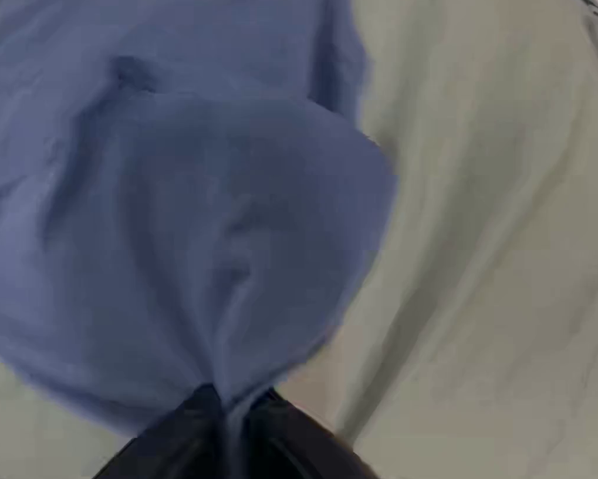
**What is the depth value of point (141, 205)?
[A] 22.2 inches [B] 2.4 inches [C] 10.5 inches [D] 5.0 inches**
[D] 5.0 inches

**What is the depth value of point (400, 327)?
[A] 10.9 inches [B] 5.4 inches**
[B] 5.4 inches

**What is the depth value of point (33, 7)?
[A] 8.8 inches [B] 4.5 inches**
[B] 4.5 inches

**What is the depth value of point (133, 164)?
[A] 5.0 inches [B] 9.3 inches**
[A] 5.0 inches

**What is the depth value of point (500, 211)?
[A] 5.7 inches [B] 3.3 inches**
[A] 5.7 inches

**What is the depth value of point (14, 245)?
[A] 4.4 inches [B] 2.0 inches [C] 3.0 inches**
[A] 4.4 inches

